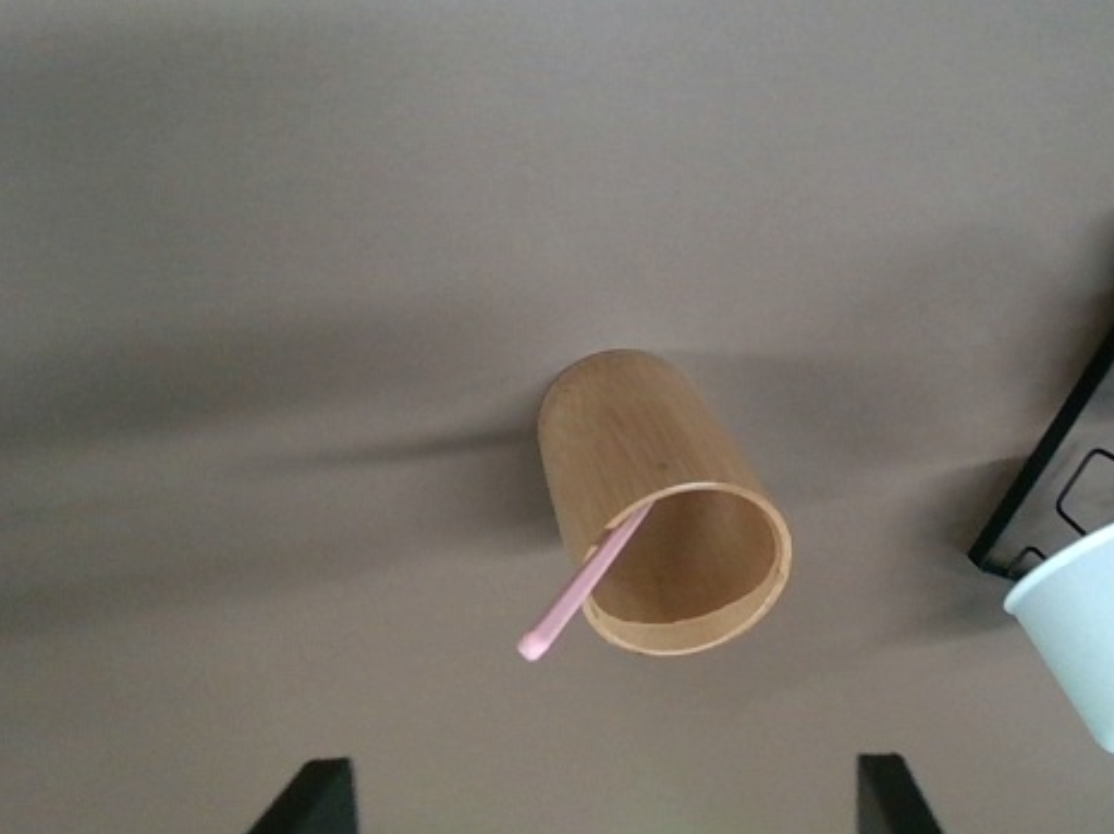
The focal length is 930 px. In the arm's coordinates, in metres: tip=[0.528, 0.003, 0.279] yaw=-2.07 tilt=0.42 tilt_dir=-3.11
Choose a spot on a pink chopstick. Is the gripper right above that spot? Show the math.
Pink chopstick: at (594, 577)
Going straight down, the gripper lands at: (494, 287)
Gap right in the image ~ 0.015 m
Gap up in the image ~ -0.045 m
Image right, in the arm's axes = (cos(yaw), sin(yaw)) = (cos(-2.07), sin(-2.07)) = (-0.479, -0.878)
Image up, in the arm's axes = (-sin(yaw), cos(yaw)) = (0.878, -0.479)
Move = gap right * image right + gap up * image up = 0.015 * (-0.479, -0.878) + (-0.045) * (0.878, -0.479) = (-0.047, 0.008) m
Target = tip + move = (0.528, 0.003) + (-0.047, 0.008) = (0.481, 0.011) m
Length of the move = sqrt((-0.047)**2 + 0.008**2) = 0.048 m
Lined up (within 0.02 m)? 0.048 >= 0.02, so no
